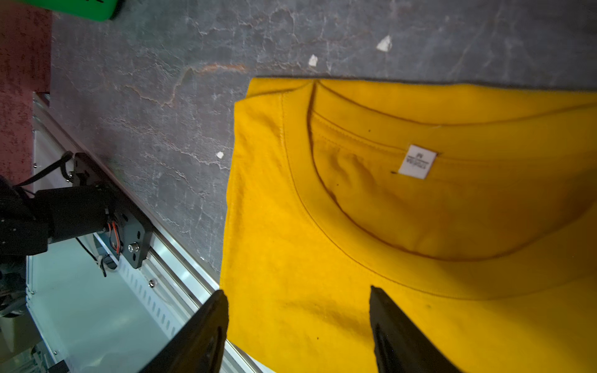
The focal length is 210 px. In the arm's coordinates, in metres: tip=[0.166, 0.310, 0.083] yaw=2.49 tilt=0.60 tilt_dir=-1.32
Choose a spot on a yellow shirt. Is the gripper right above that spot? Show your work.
Yellow shirt: at (475, 242)
Spot straight below the gripper: (337, 251)
Offset right in the image: about 0.075 m
Offset up in the image: about 0.018 m
Image right, in the arm's axes = (cos(yaw), sin(yaw)) = (cos(2.49), sin(2.49)) = (-0.795, 0.606)
Image up, in the arm's axes = (-sin(yaw), cos(yaw)) = (-0.606, -0.795)
Move = offset right * image right + offset up * image up = 0.075 * (-0.795, 0.606) + 0.018 * (-0.606, -0.795) = (-0.071, 0.031) m
Target = tip + move = (0.166, 0.310) + (-0.071, 0.031) = (0.095, 0.341) m
Length of the move = sqrt((-0.071)^2 + 0.031^2) = 0.077 m
Lined up (within 0.02 m)? 0.077 >= 0.02, so no
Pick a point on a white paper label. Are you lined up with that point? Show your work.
White paper label: at (419, 158)
Spot straight below the gripper: (337, 251)
Offset right in the image: about 0.047 m
Offset up in the image: about 0.061 m
Image right, in the arm's axes = (cos(yaw), sin(yaw)) = (cos(2.49), sin(2.49)) = (-0.795, 0.606)
Image up, in the arm's axes = (-sin(yaw), cos(yaw)) = (-0.606, -0.795)
Move = offset right * image right + offset up * image up = 0.047 * (-0.795, 0.606) + 0.061 * (-0.606, -0.795) = (-0.074, -0.020) m
Target = tip + move = (0.166, 0.310) + (-0.074, -0.020) = (0.092, 0.290) m
Length of the move = sqrt((-0.074)^2 + (-0.020)^2) = 0.077 m
Lined up (within 0.02 m)? 0.077 >= 0.02, so no
